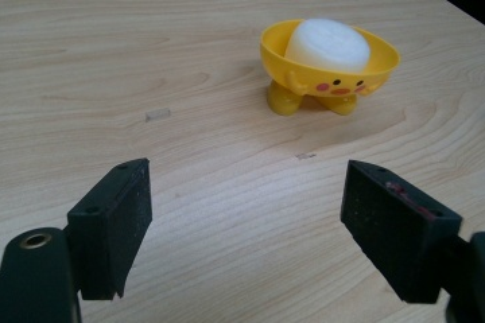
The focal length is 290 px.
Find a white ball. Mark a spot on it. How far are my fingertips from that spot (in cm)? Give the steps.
Where the fingertips would meet: pixel (243, 181), depth ≈ 11.4 cm
White ball: pixel (328, 46), depth ≈ 22.5 cm
Ahead = object depth - fingertip depth = 22.5 - 11.4 = 11.1 cm
Right of the fingertips ≈ 7.5 cm
Down from the fingertips ≈ -9.7 cm
Distance = sqrt(ahead^2 + right^2 + down^2) = sqrt(11.1^2 + 7.5^2 + (-9.7)^2) = 16.5 cm
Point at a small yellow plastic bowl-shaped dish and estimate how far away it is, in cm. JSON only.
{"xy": [301, 80], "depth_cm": 22.6}
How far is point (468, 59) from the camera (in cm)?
39.7
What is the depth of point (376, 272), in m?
0.192
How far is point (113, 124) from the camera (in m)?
0.224
